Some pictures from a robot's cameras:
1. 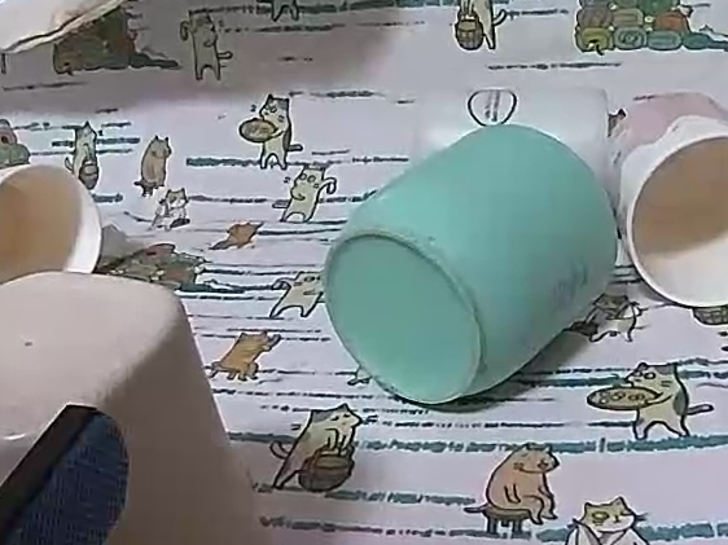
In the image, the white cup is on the left.
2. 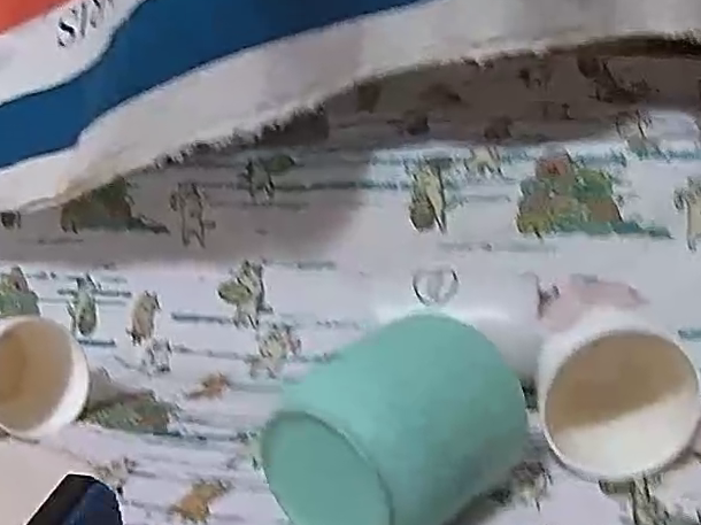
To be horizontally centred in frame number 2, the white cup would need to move right.
